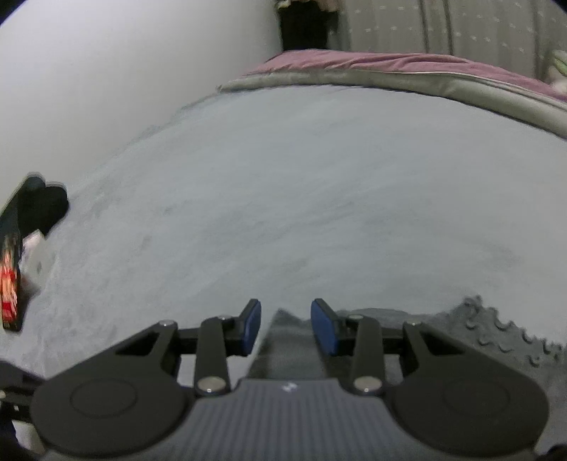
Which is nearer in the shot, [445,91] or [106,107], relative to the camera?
[445,91]

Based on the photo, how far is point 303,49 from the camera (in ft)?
5.987

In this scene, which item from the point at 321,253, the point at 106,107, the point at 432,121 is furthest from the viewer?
the point at 106,107

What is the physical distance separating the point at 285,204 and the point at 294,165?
9.8 centimetres

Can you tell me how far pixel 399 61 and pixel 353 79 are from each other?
0.170m

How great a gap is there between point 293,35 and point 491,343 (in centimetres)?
248.4

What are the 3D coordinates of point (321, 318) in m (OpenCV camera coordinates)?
(0.015, 0.034, 0.115)

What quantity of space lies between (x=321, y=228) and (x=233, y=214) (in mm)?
111

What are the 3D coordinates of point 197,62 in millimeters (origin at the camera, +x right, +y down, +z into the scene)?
(-668, -1316, 1496)

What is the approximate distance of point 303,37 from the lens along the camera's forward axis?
5.739ft

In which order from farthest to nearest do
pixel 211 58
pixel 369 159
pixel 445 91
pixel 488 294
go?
1. pixel 211 58
2. pixel 445 91
3. pixel 369 159
4. pixel 488 294

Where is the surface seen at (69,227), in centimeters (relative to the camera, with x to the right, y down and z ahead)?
(-45.8, -3.4, 40.6)

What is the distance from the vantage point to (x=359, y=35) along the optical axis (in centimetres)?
162.0

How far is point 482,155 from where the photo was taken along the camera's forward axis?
314 mm

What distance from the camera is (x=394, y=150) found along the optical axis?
1.161ft

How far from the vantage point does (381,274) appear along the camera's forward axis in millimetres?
202

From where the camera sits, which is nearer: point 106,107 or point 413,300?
point 413,300

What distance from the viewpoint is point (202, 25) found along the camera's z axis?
4.469 feet

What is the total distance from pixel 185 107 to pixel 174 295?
117.2 centimetres

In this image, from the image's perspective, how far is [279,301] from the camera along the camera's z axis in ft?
0.664

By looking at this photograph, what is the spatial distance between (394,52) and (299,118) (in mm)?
1795

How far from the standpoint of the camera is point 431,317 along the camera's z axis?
6.39 inches

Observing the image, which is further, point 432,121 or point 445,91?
point 445,91
